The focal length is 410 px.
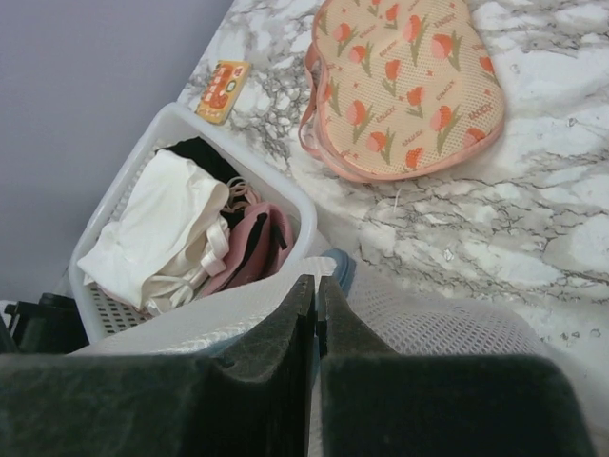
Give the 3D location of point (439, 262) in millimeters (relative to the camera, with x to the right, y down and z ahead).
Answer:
(116, 29, 347)

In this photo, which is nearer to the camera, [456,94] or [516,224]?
[516,224]

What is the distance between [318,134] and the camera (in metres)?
0.447

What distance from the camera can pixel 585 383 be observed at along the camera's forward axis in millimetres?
255

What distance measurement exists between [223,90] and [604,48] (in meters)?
0.506

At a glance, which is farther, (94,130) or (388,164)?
(94,130)

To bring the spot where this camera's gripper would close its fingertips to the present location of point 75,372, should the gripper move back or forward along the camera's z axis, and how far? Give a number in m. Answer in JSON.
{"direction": "back", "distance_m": 0.114}

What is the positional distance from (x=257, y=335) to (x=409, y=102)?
36.5 centimetres

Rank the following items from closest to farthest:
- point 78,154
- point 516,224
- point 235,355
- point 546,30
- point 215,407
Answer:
1. point 215,407
2. point 235,355
3. point 516,224
4. point 546,30
5. point 78,154

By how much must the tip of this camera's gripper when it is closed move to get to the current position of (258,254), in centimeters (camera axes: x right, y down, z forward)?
(-4.6, 0.4, 22.9)

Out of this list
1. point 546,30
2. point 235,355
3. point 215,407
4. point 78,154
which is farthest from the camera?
point 78,154

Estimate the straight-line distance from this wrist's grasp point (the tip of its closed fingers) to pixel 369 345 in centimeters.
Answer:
6.8

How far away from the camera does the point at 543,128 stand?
0.327 m

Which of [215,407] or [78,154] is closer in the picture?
[215,407]

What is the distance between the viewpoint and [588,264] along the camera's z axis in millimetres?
275

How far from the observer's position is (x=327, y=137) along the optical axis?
43.0cm

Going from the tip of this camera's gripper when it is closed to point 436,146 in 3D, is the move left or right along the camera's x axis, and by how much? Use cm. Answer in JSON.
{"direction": "right", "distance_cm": 11.0}

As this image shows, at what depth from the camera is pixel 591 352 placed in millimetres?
258

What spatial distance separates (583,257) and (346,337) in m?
0.271

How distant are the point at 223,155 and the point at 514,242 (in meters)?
0.340

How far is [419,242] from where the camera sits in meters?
0.366

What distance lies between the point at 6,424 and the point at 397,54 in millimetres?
448

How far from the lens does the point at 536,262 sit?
0.298 m

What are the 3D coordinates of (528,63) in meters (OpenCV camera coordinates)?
(0.201, -0.148, 0.354)

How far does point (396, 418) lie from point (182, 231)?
0.438m

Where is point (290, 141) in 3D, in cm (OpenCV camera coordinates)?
(-1.7, -11.0, 52.5)

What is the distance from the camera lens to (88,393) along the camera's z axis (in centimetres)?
3.4
